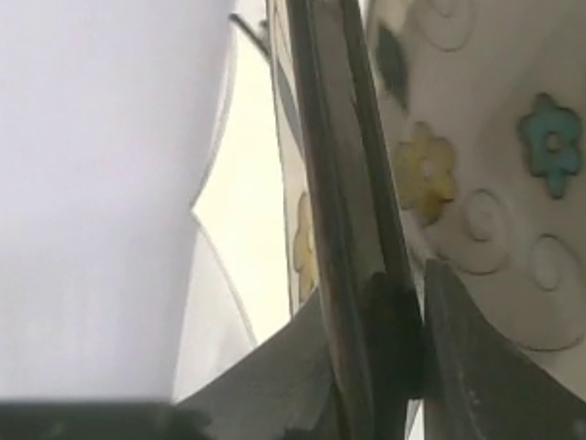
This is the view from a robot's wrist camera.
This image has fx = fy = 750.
1. Let me know the depth of the spot at x=434, y=195.
1. 159 mm 2. 340 mm
2.
2. Of the two, the spot at x=374, y=327 and the spot at x=498, y=157, which one is farther back?
1. the spot at x=498, y=157 2. the spot at x=374, y=327
1.
3. Is distance camera to the spot at x=367, y=371 smaller than 80 mm?
1. Yes 2. No
2.
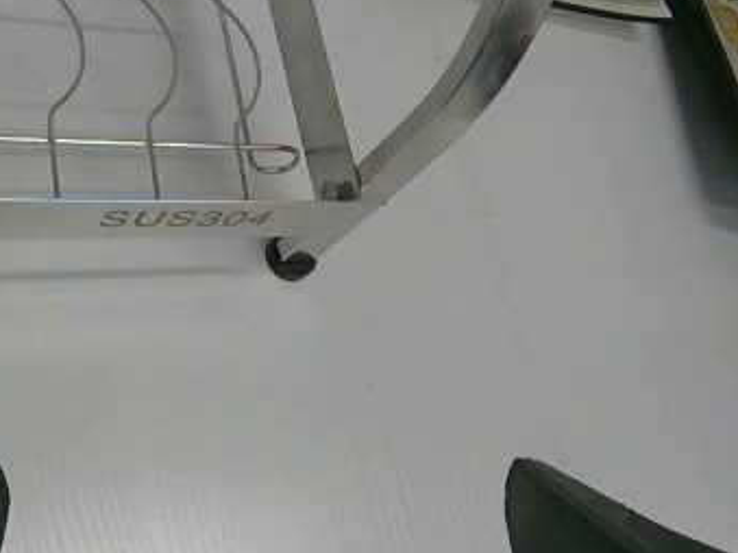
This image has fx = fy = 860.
4. Let me know the depth of the spot at x=697, y=379.
1. 141 mm 2. 335 mm 3. 217 mm 4. 517 mm
4.
5. Of the two, the spot at x=133, y=77 and the spot at x=649, y=14, which one is farther back?
1. the spot at x=133, y=77 2. the spot at x=649, y=14
2.
6. Is distance camera to the spot at x=706, y=504 smaller than 600 mm?
1. Yes 2. No
1.
